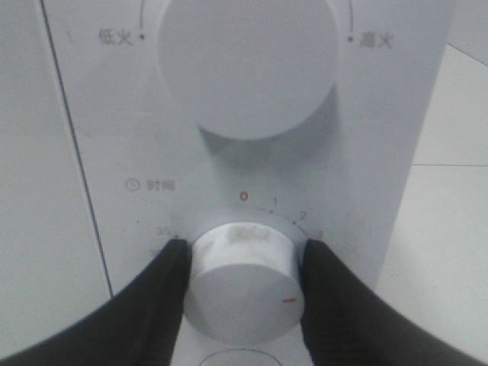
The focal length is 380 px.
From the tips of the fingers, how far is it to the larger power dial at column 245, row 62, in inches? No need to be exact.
3
